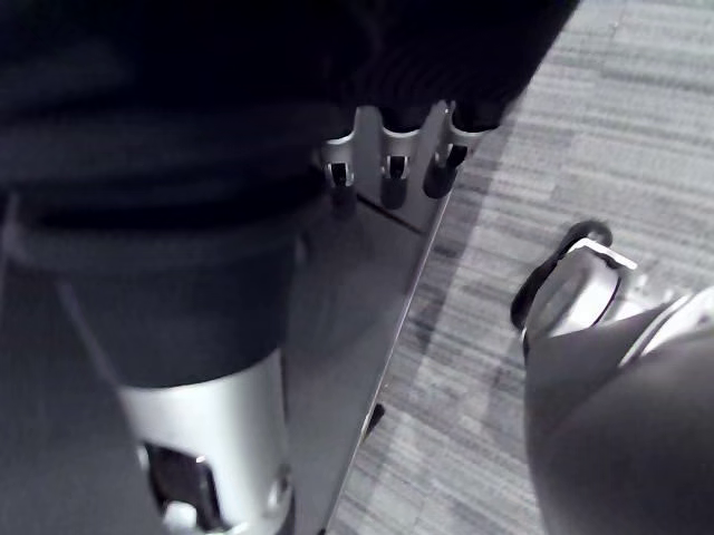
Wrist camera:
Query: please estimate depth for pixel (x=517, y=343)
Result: 22.1 in
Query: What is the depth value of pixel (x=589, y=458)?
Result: 6.0 in
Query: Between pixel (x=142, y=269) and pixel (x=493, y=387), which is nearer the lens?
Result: Pixel (x=142, y=269)
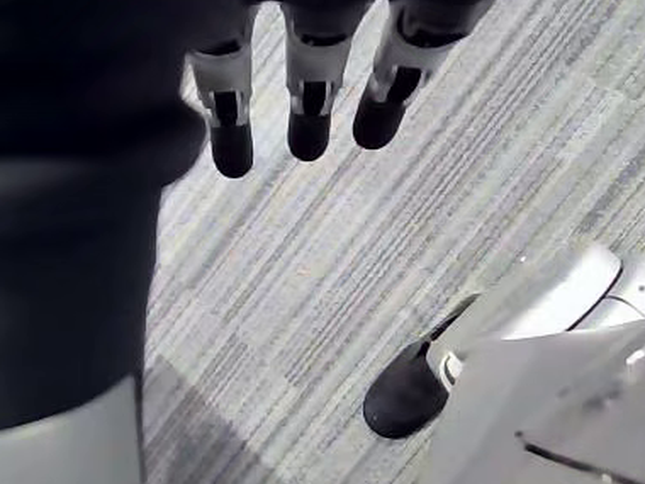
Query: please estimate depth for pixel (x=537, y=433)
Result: 5.6 in
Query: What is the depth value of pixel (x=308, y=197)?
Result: 25.8 in
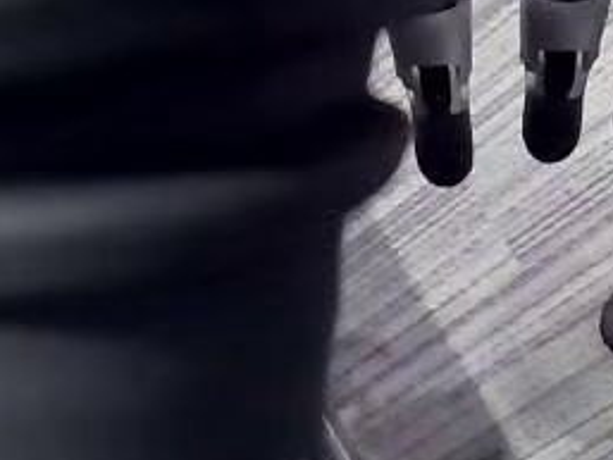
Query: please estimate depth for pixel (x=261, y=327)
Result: 2.3 in
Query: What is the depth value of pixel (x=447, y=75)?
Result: 5.7 in
